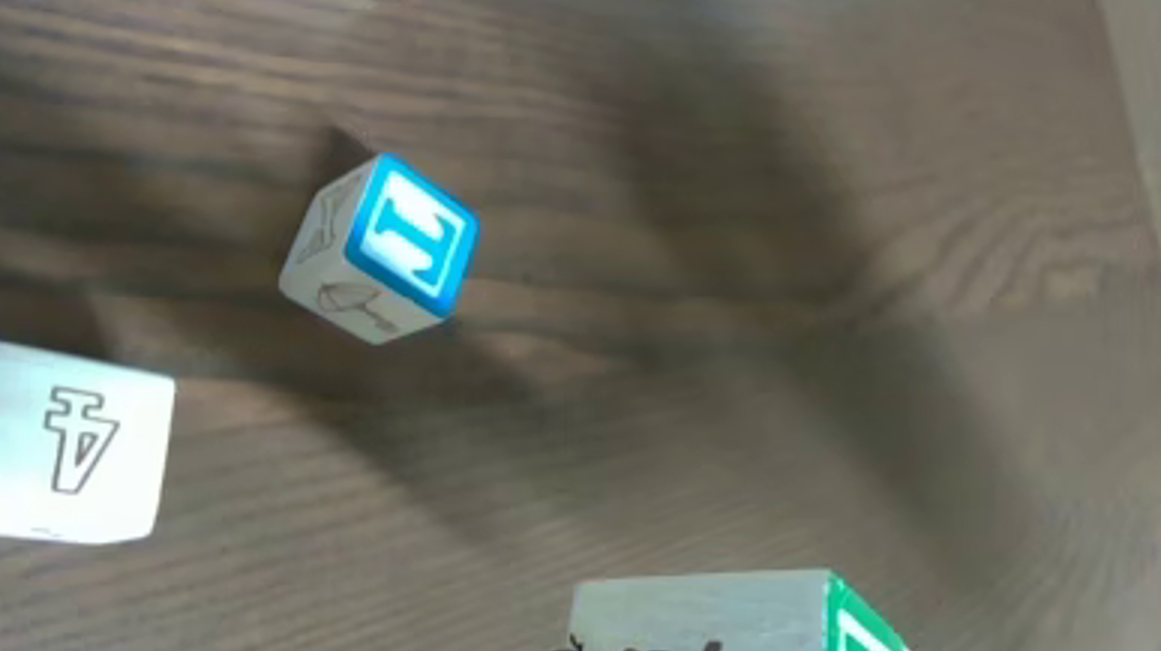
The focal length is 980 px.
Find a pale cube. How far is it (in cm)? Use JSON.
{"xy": [55, 430], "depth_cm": 16.3}
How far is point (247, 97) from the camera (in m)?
0.23
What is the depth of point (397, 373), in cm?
24.9
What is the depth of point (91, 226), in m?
0.20
